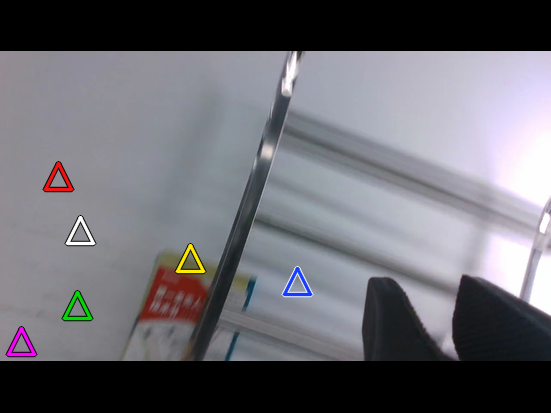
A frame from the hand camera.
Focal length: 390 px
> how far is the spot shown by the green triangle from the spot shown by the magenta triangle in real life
Looks like 7.6 cm.
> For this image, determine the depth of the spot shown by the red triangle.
It's about 44.7 cm away.
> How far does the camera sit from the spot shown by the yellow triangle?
Close to 46.8 cm.
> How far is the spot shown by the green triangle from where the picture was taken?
It's 45.7 cm away.
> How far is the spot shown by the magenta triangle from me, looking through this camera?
45.1 cm from the camera.
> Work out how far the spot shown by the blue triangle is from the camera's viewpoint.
Depth: 49.2 cm.
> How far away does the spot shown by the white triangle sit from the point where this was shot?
It's about 45.3 cm away.
